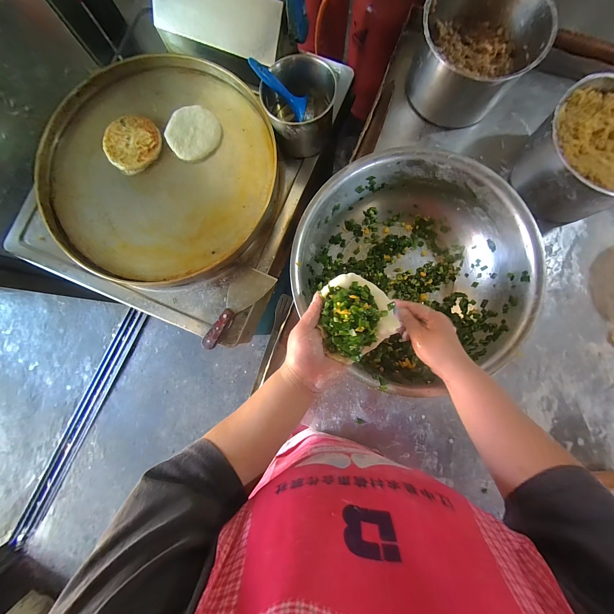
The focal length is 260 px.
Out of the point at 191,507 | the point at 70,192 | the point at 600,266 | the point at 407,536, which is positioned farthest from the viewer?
the point at 70,192

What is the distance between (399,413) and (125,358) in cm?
129.8

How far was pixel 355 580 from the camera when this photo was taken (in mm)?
182

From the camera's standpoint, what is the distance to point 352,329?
1.048 ft

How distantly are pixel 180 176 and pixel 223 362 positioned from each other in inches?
34.31

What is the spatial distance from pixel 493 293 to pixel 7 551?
79.35 inches

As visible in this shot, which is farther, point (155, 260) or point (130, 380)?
point (130, 380)

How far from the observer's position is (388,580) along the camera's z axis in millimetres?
185

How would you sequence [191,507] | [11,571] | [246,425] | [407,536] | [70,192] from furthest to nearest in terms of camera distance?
[11,571] → [70,192] → [246,425] → [191,507] → [407,536]

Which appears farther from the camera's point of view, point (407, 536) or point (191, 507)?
point (191, 507)

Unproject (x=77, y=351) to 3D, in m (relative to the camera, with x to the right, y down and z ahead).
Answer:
(-1.100, 0.216, 1.255)

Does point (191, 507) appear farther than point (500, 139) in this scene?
No

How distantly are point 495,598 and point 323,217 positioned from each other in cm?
46.0

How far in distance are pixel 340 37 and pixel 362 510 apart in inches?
66.33

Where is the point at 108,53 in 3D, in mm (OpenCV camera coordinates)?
(-515, -659, 681)

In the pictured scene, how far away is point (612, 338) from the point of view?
49.5 centimetres

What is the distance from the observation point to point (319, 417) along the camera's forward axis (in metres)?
0.503

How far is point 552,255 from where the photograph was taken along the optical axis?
1.673 feet

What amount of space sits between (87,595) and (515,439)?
0.412 meters

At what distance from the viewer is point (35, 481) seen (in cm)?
118.5

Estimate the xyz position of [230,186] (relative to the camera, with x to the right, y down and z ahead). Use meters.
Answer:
(-0.171, -0.270, 0.586)

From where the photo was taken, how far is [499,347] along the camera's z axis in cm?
41.1

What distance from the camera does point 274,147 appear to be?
566mm
